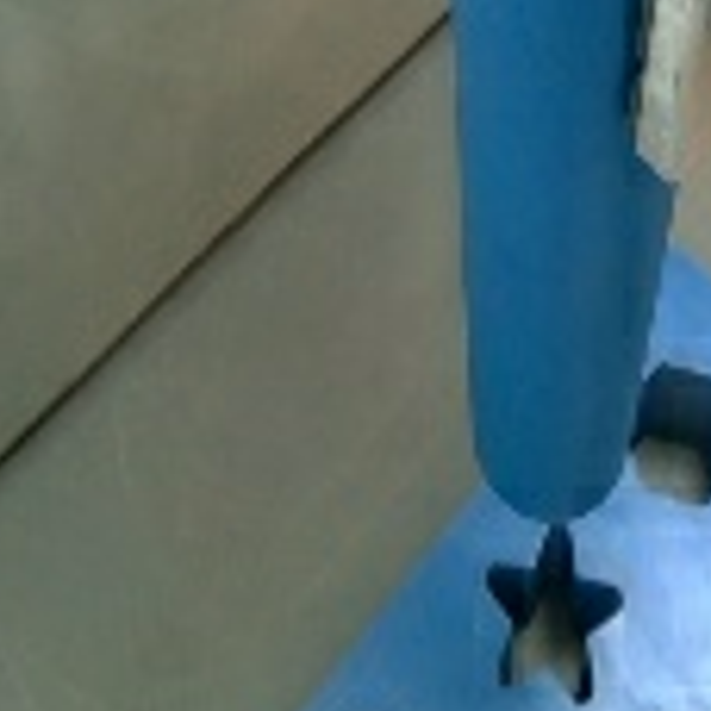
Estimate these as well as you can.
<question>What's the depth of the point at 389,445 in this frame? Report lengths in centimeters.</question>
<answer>Somewhere near 41.8 centimeters.</answer>
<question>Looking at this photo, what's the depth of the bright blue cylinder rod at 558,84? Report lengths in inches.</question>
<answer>5.0 inches, roughly.</answer>
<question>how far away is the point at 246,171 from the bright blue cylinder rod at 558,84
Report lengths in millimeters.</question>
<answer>Around 345 millimeters.</answer>
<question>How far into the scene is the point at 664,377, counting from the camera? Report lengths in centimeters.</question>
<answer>I'd say 36.4 centimeters.</answer>
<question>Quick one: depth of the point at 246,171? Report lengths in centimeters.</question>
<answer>Roughly 46.2 centimeters.</answer>
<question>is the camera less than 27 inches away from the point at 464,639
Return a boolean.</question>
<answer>true</answer>
